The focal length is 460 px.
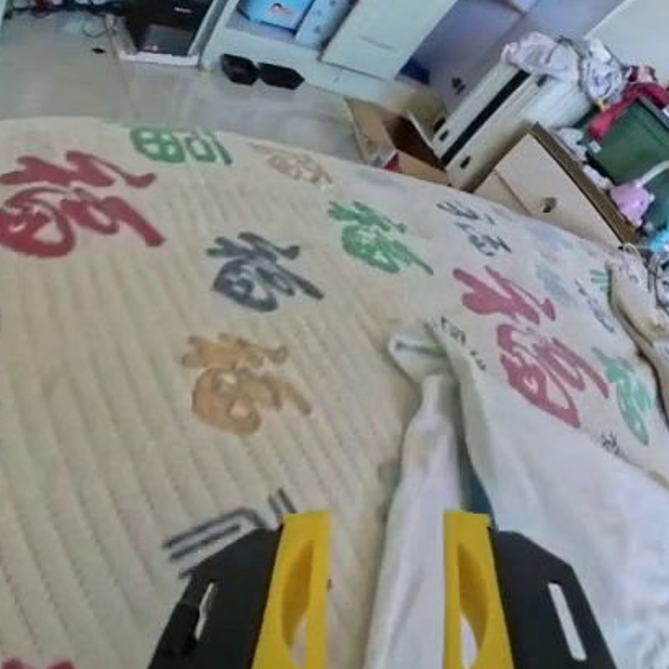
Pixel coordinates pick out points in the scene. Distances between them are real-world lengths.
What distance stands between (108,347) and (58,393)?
3.8 centimetres

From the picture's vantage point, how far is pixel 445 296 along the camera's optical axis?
1.444ft

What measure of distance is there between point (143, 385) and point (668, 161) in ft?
5.464

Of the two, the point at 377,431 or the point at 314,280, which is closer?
the point at 377,431

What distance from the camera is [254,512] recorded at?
0.204m

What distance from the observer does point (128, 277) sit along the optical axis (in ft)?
0.895

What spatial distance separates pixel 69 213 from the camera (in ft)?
0.936

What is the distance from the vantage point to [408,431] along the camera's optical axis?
29.2cm

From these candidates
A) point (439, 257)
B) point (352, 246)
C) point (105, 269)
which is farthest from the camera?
point (439, 257)

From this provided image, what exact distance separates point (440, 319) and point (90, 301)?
0.902 feet

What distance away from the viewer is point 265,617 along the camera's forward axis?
0.075 meters

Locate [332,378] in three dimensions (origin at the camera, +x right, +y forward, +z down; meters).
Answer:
(-0.001, 0.289, 0.027)

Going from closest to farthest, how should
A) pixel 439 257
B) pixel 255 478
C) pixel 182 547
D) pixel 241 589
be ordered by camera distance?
pixel 241 589 → pixel 182 547 → pixel 255 478 → pixel 439 257

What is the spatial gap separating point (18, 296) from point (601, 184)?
1.627m

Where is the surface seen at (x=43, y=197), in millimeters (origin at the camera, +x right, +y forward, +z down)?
(-193, 285, -107)

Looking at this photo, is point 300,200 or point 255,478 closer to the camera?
point 255,478

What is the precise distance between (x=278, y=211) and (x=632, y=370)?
55.3 cm

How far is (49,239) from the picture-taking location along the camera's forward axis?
10.43 inches

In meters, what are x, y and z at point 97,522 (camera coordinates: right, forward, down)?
(-0.105, 0.174, 0.073)

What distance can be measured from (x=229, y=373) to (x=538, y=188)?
4.866 feet

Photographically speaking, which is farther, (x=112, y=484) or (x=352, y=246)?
(x=352, y=246)

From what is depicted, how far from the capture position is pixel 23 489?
0.170m

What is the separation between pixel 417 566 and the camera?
22.6 cm
